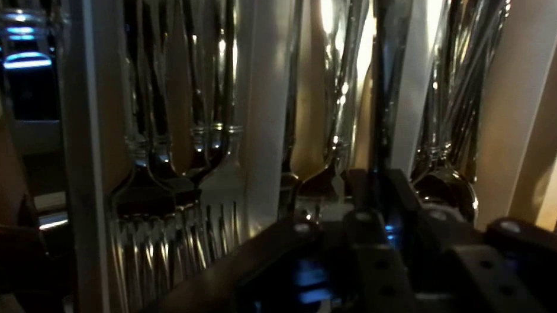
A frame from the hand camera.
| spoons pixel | x=447, y=190 |
